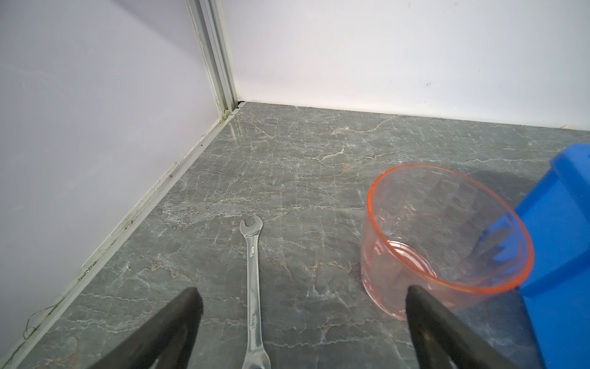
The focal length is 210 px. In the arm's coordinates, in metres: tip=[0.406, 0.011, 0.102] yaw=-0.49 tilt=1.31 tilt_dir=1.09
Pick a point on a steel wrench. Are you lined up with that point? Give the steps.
Steel wrench: at (253, 280)
Spot straight below the gripper: (300, 351)
Offset right in the image ≈ -0.042 m
Offset up in the image ≈ 0.049 m
Image right, in the arm's axes = (cos(yaw), sin(yaw)) = (cos(-0.49), sin(-0.49)) = (0.882, -0.471)
Image up, in the arm's axes = (-sin(yaw), cos(yaw)) = (0.471, 0.882)
Move = offset right × image right + offset up × image up = -0.042 × (0.882, -0.471) + 0.049 × (0.471, 0.882) = (-0.014, 0.063) m
Goal = tip + move = (0.406, 0.011) + (-0.014, 0.063) = (0.392, 0.074) m
Length of the move = √((-0.014)² + 0.063²) = 0.065 m
Lined up (within 0.02 m)? 0.065 ≥ 0.02, so no
